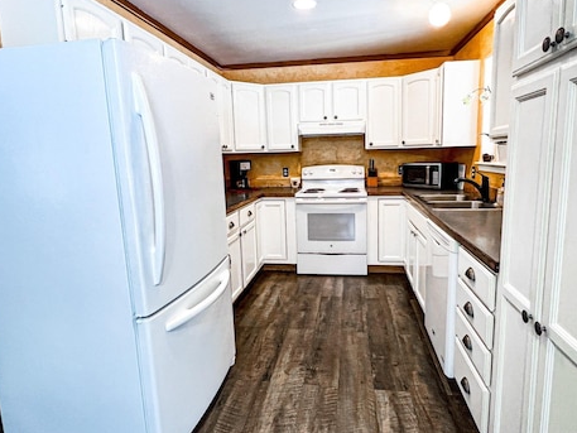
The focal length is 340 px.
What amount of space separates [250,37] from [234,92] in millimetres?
731

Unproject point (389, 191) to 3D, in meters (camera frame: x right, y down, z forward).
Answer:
(1.06, -0.27, 3.49)

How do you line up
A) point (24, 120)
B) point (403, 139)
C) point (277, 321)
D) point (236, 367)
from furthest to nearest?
1. point (403, 139)
2. point (277, 321)
3. point (236, 367)
4. point (24, 120)

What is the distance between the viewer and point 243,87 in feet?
12.2

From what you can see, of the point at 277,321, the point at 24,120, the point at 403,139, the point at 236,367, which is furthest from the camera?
the point at 403,139

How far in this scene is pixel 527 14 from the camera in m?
1.02

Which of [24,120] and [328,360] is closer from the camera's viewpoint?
[24,120]

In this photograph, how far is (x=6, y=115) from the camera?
1290 millimetres

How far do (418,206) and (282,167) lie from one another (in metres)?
1.96

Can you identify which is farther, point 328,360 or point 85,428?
point 328,360

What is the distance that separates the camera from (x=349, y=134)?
3.79 metres

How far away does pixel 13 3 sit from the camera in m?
1.57

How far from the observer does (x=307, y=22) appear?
2.74 meters

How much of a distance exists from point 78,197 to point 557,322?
1565 millimetres

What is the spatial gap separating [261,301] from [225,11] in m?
2.37

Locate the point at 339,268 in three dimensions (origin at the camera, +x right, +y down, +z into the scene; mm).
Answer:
(542, 536, 3590)

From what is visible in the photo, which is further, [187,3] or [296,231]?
[296,231]

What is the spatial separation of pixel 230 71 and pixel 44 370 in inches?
141

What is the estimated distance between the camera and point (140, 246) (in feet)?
4.22

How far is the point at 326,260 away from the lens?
3.60 m

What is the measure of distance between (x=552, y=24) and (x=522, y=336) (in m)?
0.93

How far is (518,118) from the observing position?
43.2 inches

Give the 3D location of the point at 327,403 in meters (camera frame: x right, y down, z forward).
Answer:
(0.21, 0.98, 1.83)
